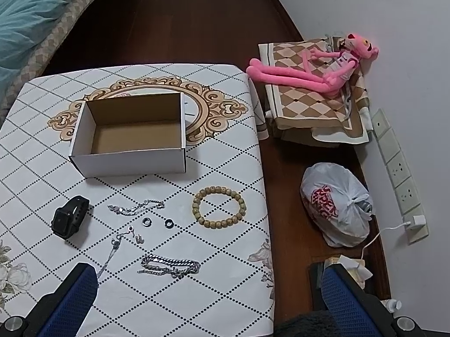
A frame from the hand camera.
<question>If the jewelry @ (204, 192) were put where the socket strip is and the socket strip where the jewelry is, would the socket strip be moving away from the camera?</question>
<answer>no</answer>
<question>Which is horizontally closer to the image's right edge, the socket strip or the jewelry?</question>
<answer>the socket strip</answer>
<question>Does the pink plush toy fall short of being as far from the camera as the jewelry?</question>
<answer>no</answer>
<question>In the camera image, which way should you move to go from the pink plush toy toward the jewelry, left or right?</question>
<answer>left</answer>
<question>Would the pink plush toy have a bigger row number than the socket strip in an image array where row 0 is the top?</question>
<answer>no</answer>
